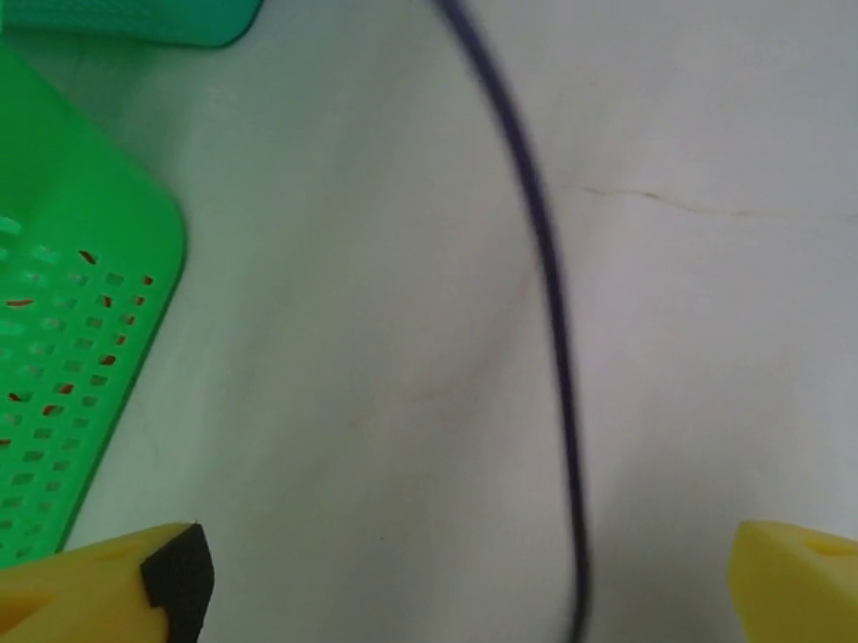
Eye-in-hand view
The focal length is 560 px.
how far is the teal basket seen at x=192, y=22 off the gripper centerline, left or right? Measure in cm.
Roughly 10.2 centimetres left for the teal basket seen at x=192, y=22.

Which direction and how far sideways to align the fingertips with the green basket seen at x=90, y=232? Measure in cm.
For the green basket seen at x=90, y=232: 10.8 centimetres left.

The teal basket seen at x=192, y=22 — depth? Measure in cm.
Depth: 20.8 centimetres.

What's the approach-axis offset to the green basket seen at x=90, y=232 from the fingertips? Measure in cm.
8.9 centimetres ahead.

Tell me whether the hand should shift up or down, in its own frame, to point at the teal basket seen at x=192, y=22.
In the gripper's own frame, the vertical direction toward the teal basket seen at x=192, y=22 is up.

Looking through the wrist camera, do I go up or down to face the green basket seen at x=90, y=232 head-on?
The gripper should go up.

